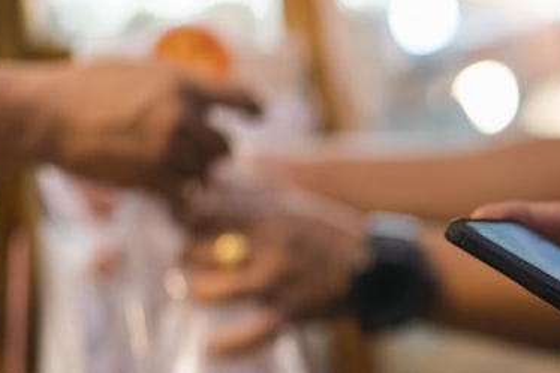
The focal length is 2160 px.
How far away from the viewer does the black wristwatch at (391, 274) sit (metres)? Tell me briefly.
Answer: Looks like 1.76 meters.
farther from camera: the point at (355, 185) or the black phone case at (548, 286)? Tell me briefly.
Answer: I think the point at (355, 185).
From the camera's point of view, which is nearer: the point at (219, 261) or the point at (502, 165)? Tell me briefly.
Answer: Closer: the point at (219, 261)
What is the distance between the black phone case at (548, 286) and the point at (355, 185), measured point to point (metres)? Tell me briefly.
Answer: 0.80 meters
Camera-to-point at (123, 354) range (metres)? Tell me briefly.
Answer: Approximately 1.71 meters.
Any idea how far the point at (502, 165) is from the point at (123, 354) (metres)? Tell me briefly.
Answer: Approximately 0.42 meters.
